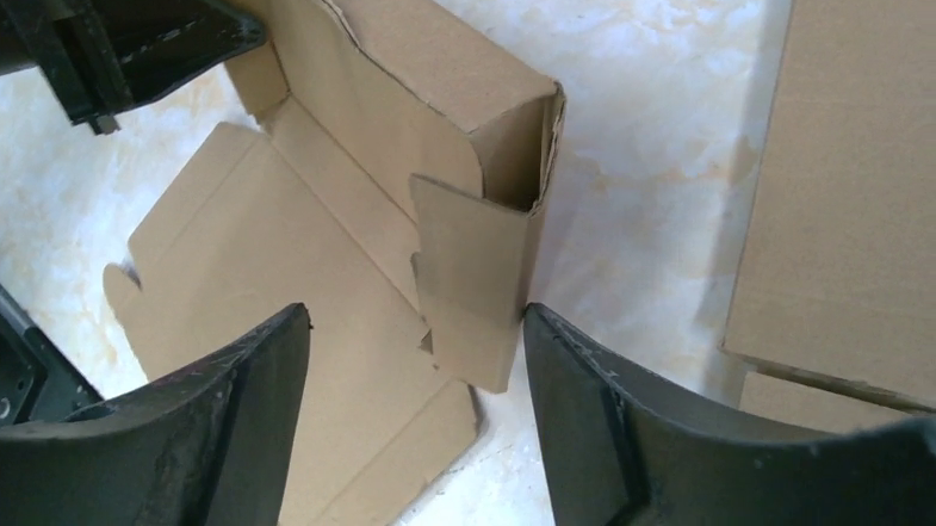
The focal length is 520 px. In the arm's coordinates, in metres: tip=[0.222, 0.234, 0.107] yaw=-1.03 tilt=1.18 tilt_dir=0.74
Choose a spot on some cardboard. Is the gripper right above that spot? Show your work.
Cardboard: pixel (779, 400)
Where the gripper would land: (508, 338)
Offset right in the picture ≈ 0.094 m
Offset up in the picture ≈ -0.025 m
Picture right, in the arm's axes = (cos(yaw), sin(yaw)) = (cos(-1.03), sin(-1.03)) = (0.515, -0.857)
Picture up, in the arm's axes = (-sin(yaw), cos(yaw)) = (0.857, 0.515)
Move = offset right * picture right + offset up * picture up = 0.094 * (0.515, -0.857) + (-0.025) * (0.857, 0.515) = (0.027, -0.093) m
New position = tip + move = (0.222, 0.234) + (0.027, -0.093) = (0.249, 0.141) m
Distance to move = sqrt(0.027^2 + (-0.093)^2) = 0.097 m
Lined up (within 0.02 m)? 0.097 >= 0.02, so no
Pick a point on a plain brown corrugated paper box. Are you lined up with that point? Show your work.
Plain brown corrugated paper box: pixel (832, 317)
Where the gripper would land: (508, 338)
Offset right in the picture ≈ 0.112 m
Offset up in the picture ≈ -0.001 m
Picture right, in the arm's axes = (cos(yaw), sin(yaw)) = (cos(-1.03), sin(-1.03)) = (0.515, -0.857)
Picture up, in the arm's axes = (-sin(yaw), cos(yaw)) = (0.857, 0.515)
Move = offset right * picture right + offset up * picture up = 0.112 * (0.515, -0.857) + (-0.001) * (0.857, 0.515) = (0.057, -0.096) m
New position = tip + move = (0.222, 0.234) + (0.057, -0.096) = (0.279, 0.138) m
Distance to move = sqrt(0.057^2 + (-0.096)^2) = 0.112 m
Lined up (within 0.02 m)? 0.112 >= 0.02, so no
